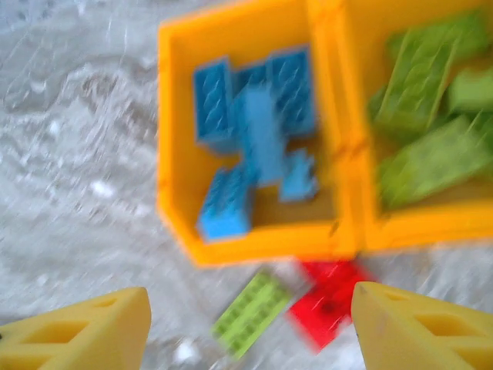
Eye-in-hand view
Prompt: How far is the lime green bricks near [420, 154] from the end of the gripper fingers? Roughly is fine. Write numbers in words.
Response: sixteen centimetres

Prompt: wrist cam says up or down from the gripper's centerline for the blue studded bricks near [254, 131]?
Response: up

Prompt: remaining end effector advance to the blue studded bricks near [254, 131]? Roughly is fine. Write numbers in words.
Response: thirteen centimetres

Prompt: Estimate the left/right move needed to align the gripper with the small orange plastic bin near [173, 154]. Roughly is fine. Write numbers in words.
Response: five centimetres left

